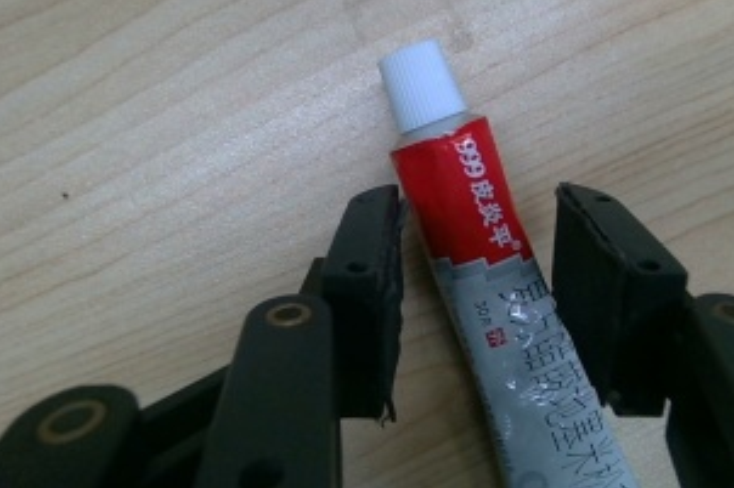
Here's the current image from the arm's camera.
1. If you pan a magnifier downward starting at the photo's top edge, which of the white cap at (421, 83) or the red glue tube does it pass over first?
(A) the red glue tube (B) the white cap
B
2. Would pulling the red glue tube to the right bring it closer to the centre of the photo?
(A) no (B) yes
A
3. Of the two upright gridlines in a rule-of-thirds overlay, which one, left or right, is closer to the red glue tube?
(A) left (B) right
B
